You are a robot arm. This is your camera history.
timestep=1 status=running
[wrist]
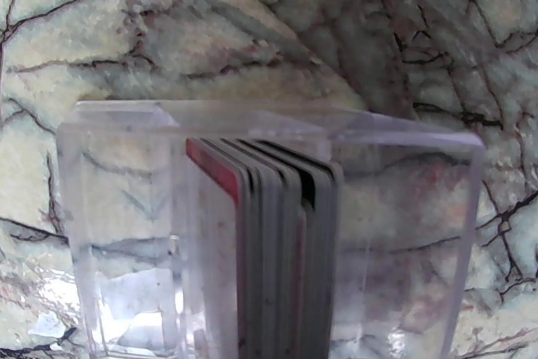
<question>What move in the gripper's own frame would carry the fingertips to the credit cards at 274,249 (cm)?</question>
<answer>Reaching the credit cards at 274,249 means the fingers travel 0.0 cm right, 3.0 cm up and 0.2 cm forward.</answer>
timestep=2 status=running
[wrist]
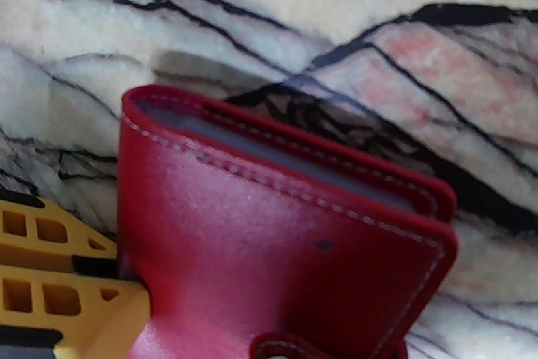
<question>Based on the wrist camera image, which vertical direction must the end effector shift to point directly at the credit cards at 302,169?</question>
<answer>In the camera picture, the vertical way to aim at the credit cards at 302,169 is up.</answer>
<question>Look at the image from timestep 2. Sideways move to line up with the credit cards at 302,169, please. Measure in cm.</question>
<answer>The TCP must translate sideways to align with the credit cards at 302,169, by 0.6 cm right.</answer>
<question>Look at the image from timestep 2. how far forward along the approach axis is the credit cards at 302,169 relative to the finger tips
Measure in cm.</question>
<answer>Along the tool axis, the credit cards at 302,169 sit beyond the tool tip by 1.4 cm.</answer>
